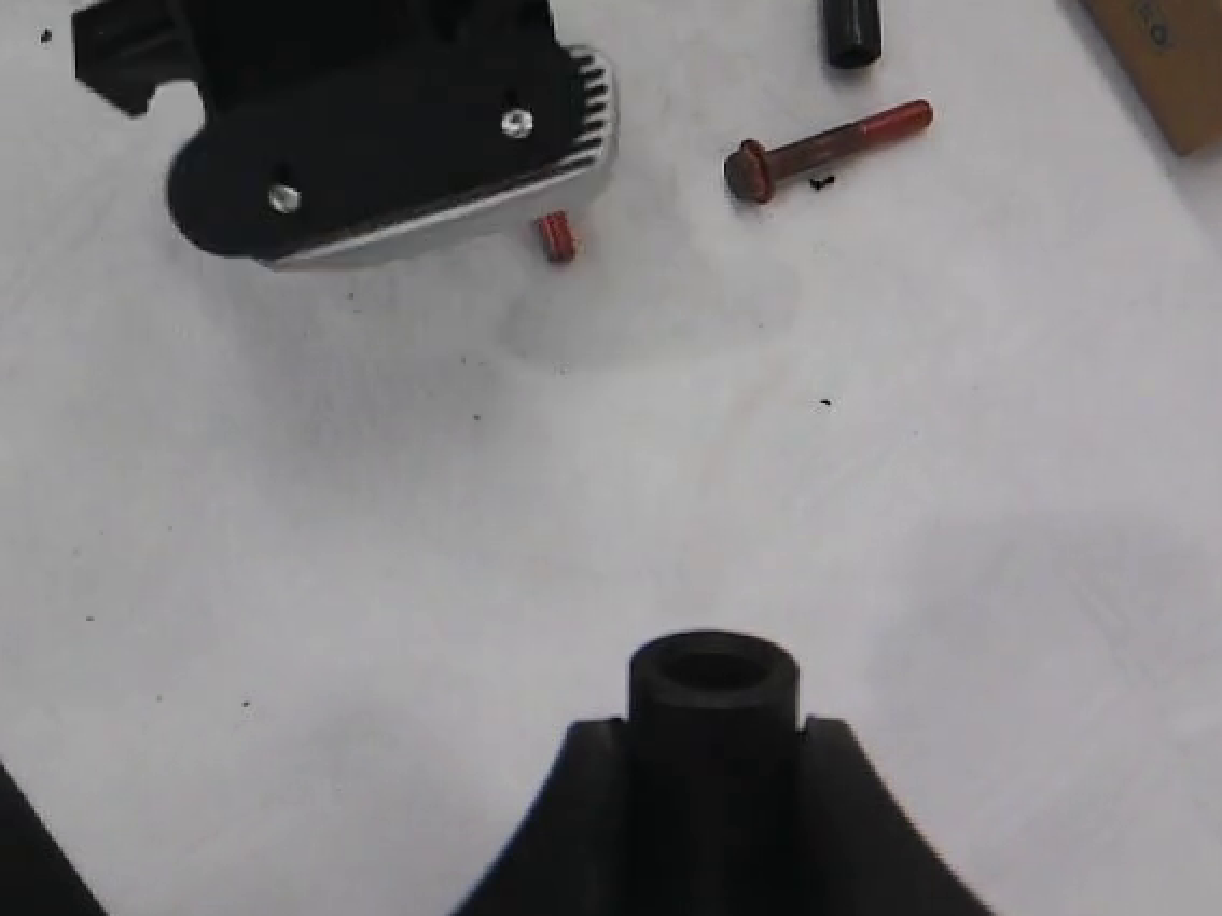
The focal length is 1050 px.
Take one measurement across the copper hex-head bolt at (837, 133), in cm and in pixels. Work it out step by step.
True span ≈ 6.9 cm
Opposite edges: (729, 183), (904, 103)
Span in the image = √((904 - 729)² + (183 - 103)²) = 192 px
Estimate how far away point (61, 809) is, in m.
0.309
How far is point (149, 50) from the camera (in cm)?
20.4
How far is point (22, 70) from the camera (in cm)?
31.5
